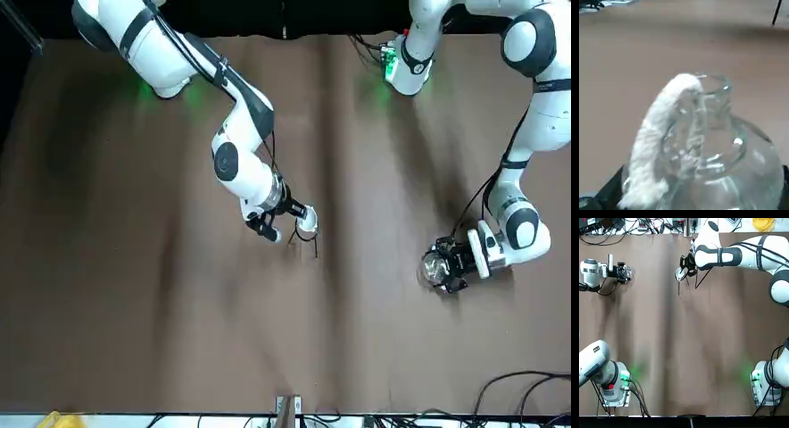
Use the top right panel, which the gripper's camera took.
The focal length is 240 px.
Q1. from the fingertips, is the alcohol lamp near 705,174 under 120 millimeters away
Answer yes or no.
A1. Yes.

